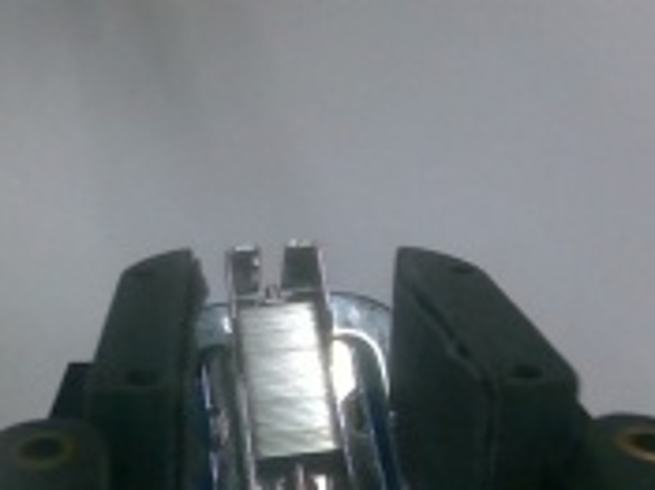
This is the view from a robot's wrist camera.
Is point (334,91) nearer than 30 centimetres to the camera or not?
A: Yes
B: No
A
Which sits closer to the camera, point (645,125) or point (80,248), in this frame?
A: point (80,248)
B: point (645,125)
A
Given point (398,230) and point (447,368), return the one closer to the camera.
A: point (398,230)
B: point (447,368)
B
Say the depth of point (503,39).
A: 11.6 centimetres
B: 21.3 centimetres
B
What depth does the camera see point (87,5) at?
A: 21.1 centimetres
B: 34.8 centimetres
A
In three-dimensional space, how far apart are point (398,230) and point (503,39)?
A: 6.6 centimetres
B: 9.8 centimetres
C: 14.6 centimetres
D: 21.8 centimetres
A
